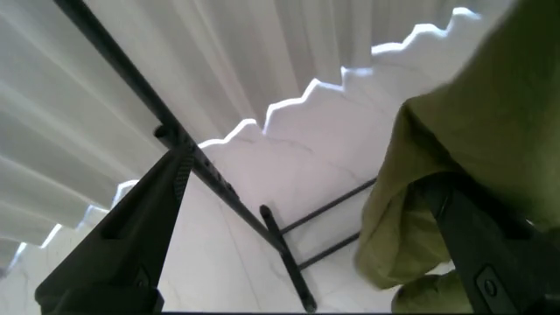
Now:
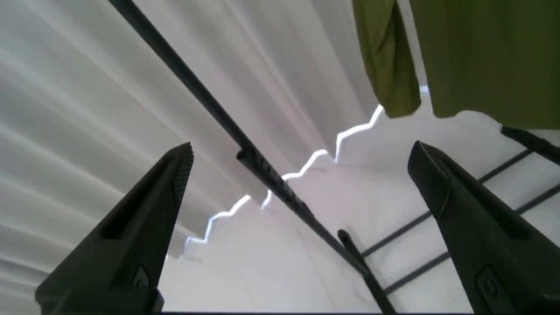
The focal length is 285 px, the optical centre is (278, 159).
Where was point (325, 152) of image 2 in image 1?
[253, 122]
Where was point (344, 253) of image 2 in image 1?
[264, 232]
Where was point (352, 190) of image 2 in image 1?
[277, 165]
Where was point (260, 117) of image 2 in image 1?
[186, 76]
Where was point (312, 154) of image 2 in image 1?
[240, 122]
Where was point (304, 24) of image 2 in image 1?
out of view
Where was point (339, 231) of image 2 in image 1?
[261, 206]
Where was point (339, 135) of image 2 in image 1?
[270, 106]
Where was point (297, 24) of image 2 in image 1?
out of view
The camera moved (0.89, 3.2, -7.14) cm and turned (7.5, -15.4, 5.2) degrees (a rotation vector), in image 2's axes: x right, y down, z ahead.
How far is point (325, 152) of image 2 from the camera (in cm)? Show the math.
Match in image 1: (253, 122)
Lens distortion: small
With the camera's turn undone = (253, 122) rotated by (-7.5, 15.4, -5.2) degrees = (329, 158)
Shift in y = 158 − 152 = 6 px, too small to triangulate
Depth by eye ≈ 141.5 cm
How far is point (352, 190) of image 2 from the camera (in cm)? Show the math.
Match in image 1: (277, 165)
Lens distortion: small
With the camera's turn undone = (277, 165) rotated by (-7.5, 15.4, -5.2) degrees = (358, 200)
Shift in y = 200 − 190 = 10 px
Pixels from centre = 200 − 159 = 41 px
Depth = (focal length × move down − pixels from centre × move ahead) ÷ shift = (285 × 3.2 − 41 × (-7.14)) ÷ 10 = (912 − (-292.74)) ÷ 10 = 1204.74 ÷ 10 = 120.5 cm
